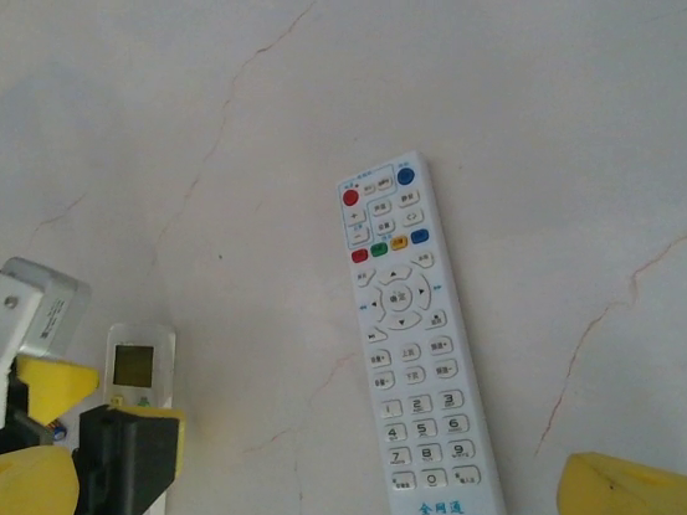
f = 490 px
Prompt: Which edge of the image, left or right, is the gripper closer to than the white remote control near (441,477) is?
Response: Left.

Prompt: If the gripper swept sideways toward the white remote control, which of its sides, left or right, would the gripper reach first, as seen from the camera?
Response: Left.

